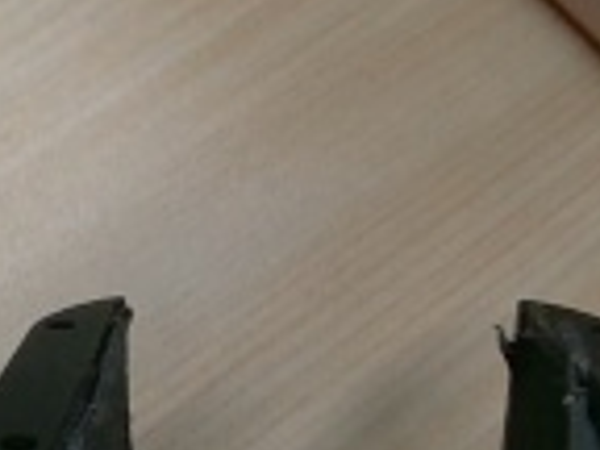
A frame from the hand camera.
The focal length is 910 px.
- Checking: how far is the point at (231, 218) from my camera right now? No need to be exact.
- 5 in
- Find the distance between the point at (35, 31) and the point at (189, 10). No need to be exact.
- 1 in
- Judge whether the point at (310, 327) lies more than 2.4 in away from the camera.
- Yes
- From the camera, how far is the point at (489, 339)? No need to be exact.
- 5 in
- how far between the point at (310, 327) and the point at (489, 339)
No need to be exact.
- 1 in
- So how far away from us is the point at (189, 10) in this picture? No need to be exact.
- 6 in
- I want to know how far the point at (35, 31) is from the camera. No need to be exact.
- 6 in
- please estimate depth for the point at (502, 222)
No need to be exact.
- 6 in
